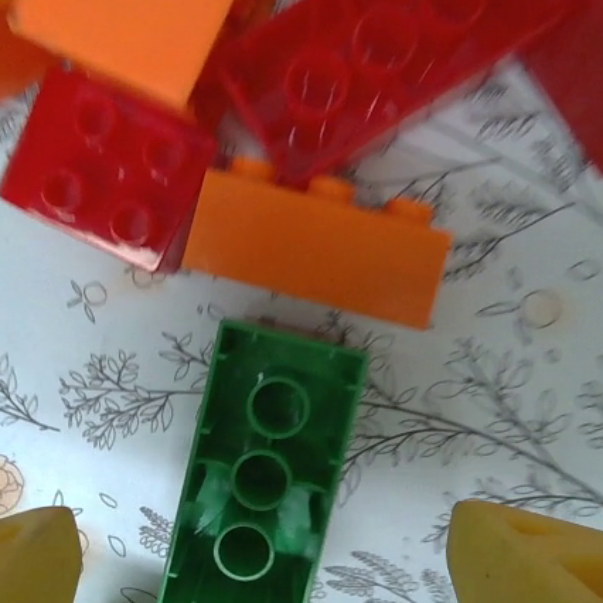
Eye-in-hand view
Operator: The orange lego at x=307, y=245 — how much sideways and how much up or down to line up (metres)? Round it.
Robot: Approximately 0.01 m right and 0.04 m up.
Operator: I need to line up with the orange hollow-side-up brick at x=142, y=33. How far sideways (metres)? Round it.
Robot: 0.02 m left, approximately.
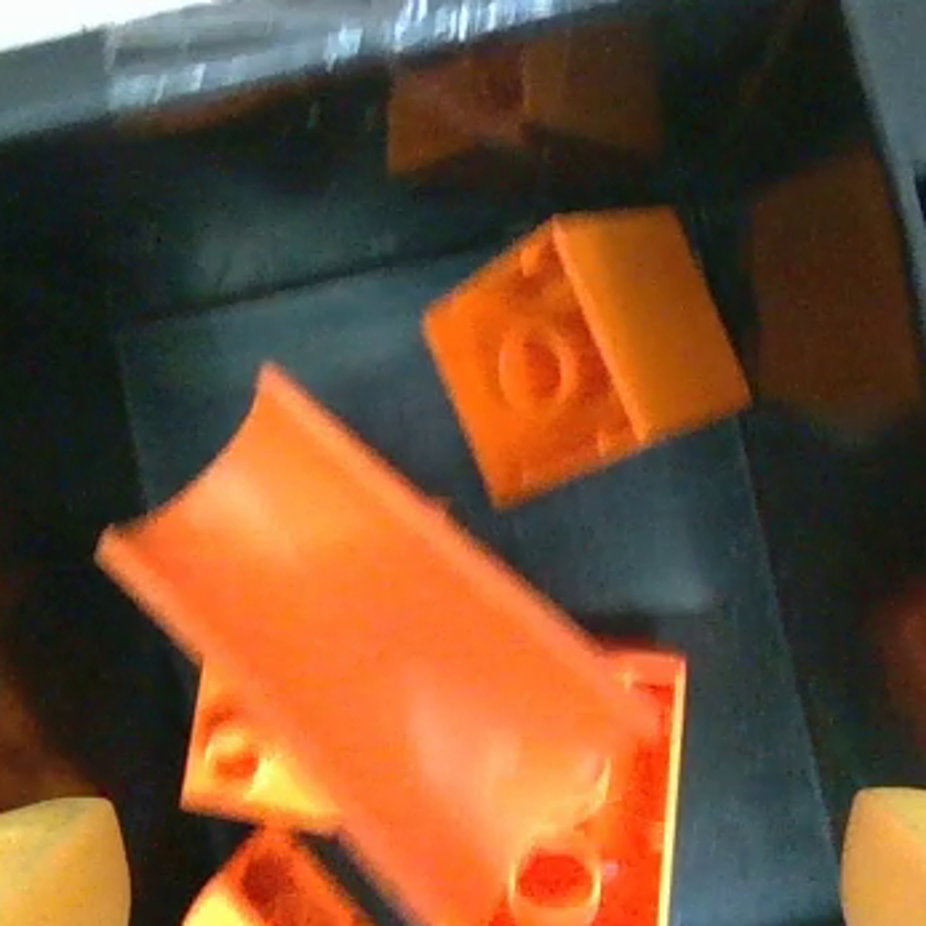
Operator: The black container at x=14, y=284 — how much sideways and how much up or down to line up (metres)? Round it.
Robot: Approximately 0.06 m left and 0.03 m up.
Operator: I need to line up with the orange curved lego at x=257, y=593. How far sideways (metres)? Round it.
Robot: 0.03 m left, approximately.
